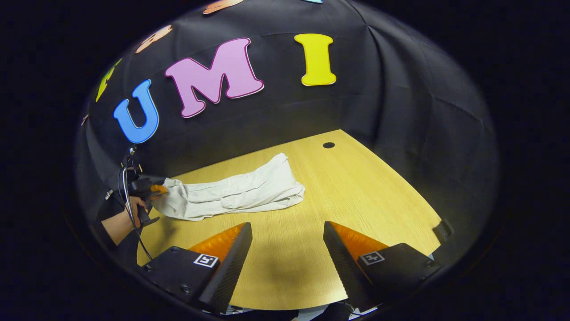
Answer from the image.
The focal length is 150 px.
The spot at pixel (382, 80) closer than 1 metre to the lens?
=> yes
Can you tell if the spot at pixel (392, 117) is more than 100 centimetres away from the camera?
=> no
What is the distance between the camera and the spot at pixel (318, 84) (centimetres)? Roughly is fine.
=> roughly 51 centimetres
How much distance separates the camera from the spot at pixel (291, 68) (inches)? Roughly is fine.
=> roughly 17 inches
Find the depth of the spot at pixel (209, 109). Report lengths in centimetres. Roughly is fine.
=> roughly 50 centimetres
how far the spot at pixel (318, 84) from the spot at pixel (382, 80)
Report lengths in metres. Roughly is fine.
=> roughly 0.37 metres
